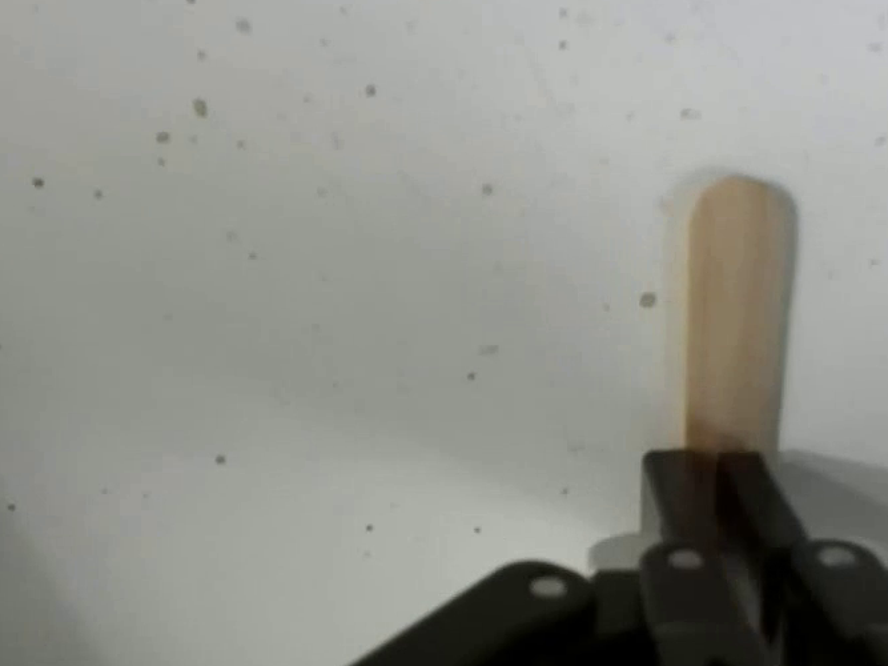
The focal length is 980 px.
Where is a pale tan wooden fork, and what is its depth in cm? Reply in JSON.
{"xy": [738, 307], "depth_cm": 15.7}
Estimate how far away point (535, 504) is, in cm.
17.2
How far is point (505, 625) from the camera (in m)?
0.111
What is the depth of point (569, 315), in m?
0.157
